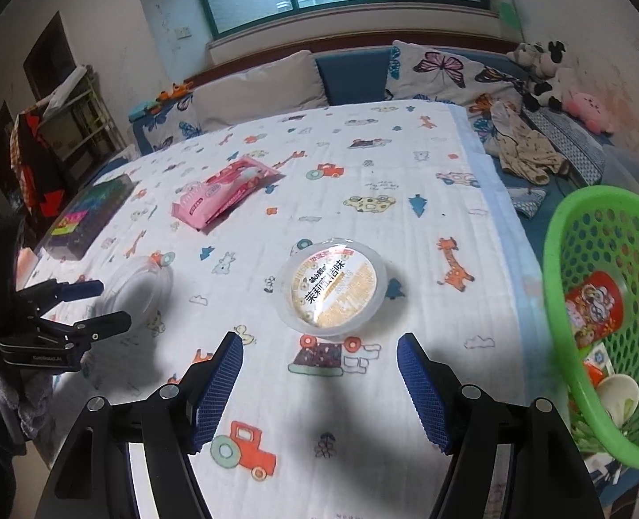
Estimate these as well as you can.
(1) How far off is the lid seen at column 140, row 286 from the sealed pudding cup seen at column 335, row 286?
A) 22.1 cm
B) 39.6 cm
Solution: A
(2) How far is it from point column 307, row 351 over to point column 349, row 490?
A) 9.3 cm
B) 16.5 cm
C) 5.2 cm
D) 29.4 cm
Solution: A
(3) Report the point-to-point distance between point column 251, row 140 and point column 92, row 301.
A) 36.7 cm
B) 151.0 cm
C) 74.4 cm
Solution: A
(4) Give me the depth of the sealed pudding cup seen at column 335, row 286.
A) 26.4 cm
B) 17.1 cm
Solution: B
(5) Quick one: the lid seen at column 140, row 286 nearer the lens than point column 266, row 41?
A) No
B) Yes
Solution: B
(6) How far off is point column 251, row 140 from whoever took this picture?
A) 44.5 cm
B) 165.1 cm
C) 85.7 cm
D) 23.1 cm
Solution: A
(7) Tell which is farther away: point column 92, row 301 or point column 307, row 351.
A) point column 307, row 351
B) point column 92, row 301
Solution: B
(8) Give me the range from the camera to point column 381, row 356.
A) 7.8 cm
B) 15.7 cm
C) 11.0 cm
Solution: B
